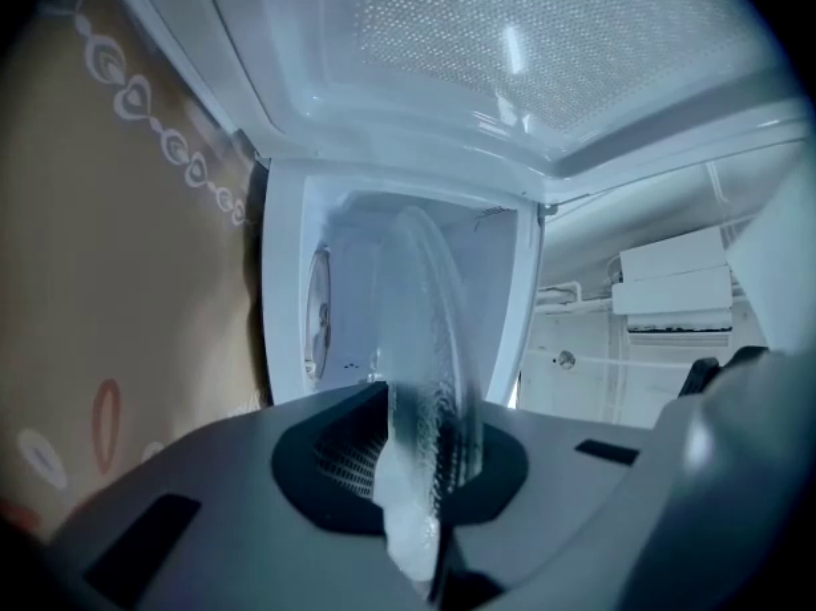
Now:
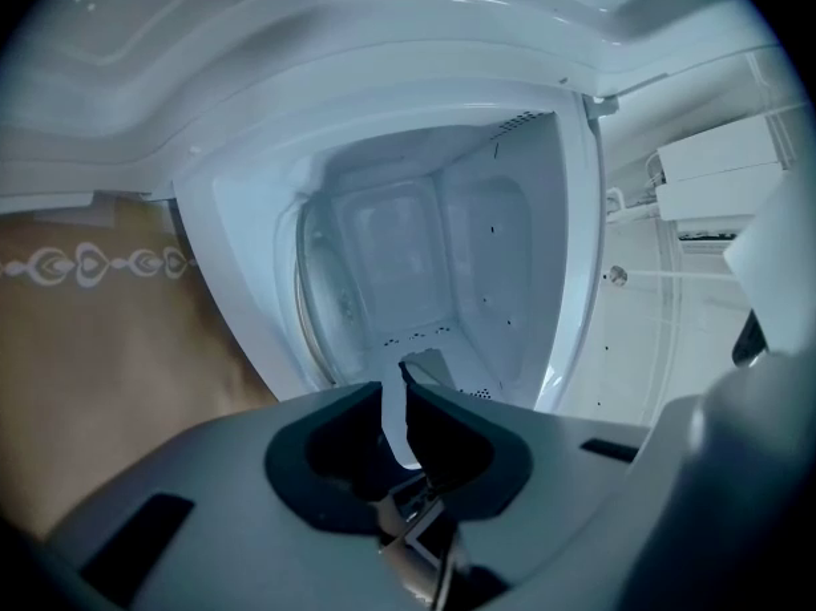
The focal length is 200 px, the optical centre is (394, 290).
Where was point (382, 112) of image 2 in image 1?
[422, 187]
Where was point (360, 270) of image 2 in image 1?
[341, 293]
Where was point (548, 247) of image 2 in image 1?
[496, 295]
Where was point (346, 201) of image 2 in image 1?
[348, 232]
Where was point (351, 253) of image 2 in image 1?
[338, 276]
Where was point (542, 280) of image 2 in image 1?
[490, 318]
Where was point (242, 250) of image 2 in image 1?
[301, 231]
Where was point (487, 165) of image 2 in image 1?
[467, 236]
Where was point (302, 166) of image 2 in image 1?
[344, 194]
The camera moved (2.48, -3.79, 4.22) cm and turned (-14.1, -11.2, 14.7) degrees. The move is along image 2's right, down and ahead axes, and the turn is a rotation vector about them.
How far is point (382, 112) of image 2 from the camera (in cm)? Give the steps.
Match in image 1: (422, 187)
Lens distortion: too large to triangulate
Estimated depth ≈ 6.4 cm
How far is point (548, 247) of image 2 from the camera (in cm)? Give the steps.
Match in image 1: (496, 295)
Lens distortion: too large to triangulate
Estimated depth ≈ 10.8 cm
